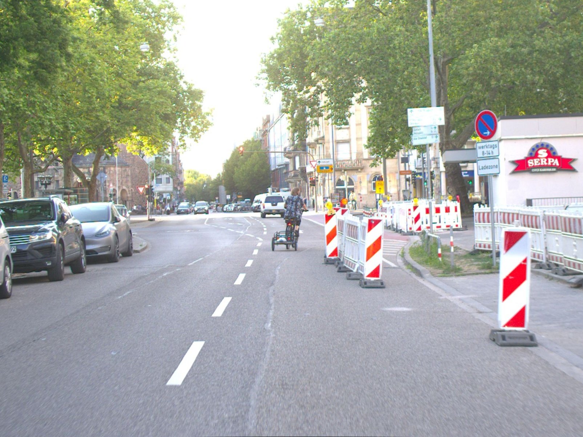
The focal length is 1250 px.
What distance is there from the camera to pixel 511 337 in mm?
12860

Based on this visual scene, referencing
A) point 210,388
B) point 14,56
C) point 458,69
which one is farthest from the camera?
point 458,69

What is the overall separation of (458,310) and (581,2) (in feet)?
156

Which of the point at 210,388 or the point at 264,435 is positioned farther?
the point at 210,388

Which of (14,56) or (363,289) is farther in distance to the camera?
(14,56)

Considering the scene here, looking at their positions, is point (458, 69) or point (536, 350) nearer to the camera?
point (536, 350)

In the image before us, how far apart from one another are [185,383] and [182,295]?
30.3ft

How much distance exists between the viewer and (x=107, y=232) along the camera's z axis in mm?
31899

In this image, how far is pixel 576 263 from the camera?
21.5m

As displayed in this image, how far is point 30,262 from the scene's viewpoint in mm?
23948

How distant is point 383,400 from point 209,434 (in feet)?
5.96

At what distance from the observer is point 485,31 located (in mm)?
57960

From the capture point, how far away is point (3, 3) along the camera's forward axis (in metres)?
33.8

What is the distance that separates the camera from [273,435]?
312 inches

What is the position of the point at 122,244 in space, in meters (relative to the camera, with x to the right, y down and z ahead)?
(-4.34, 0.66, 32.06)

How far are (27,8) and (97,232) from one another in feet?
20.3

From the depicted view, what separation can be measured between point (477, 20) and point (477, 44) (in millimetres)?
7789

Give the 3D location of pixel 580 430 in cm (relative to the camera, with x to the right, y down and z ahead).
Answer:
(191, 139, 822)

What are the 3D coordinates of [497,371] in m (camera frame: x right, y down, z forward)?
(1.82, 1.34, 11.01)

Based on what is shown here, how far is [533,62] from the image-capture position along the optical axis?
57.6m

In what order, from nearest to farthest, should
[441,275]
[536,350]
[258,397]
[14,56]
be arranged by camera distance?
[258,397] < [536,350] < [441,275] < [14,56]

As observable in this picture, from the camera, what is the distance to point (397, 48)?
5851 centimetres

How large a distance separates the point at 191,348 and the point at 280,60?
56816mm
